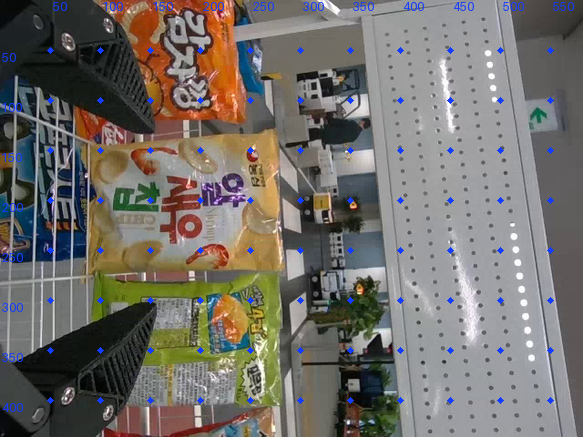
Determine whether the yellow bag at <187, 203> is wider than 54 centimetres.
No
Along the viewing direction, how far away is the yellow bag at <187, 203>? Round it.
42 centimetres
